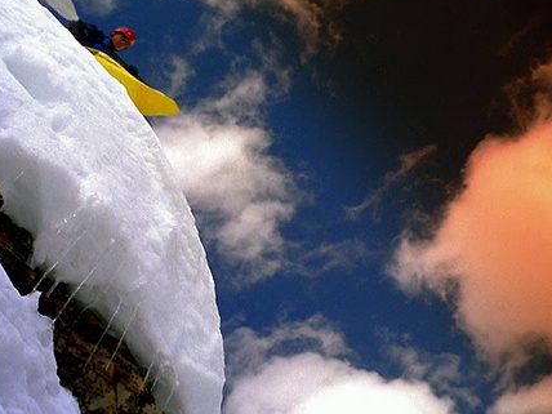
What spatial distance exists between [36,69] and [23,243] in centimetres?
166

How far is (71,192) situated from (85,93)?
4.52ft

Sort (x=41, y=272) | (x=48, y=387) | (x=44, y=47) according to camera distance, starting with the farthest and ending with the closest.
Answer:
(x=44, y=47) > (x=41, y=272) > (x=48, y=387)

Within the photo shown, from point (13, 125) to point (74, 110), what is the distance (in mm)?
804

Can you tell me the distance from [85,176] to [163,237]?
0.99m

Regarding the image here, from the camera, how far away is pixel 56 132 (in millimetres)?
5086

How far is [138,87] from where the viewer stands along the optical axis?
411 inches

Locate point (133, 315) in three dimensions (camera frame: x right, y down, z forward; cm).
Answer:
(-126, 95, 534)

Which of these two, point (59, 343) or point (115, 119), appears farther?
point (115, 119)

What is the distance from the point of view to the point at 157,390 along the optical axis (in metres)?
5.74

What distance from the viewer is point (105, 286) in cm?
516

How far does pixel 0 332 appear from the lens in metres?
3.66

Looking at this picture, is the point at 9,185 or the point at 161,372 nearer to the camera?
the point at 9,185

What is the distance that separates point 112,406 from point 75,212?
1.59 m

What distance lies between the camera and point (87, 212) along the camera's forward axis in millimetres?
4863

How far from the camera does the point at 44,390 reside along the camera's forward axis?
3984 mm

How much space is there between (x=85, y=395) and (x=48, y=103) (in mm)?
2496

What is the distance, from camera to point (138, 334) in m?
5.45

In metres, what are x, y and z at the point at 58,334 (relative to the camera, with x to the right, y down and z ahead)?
(-1.70, 1.00, 4.70)

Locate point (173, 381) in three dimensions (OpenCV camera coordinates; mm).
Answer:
(-977, 1642, 5732)

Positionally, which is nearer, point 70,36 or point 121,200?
point 121,200

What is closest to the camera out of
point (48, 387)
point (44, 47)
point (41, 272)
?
point (48, 387)

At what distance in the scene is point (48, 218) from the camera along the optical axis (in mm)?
4810
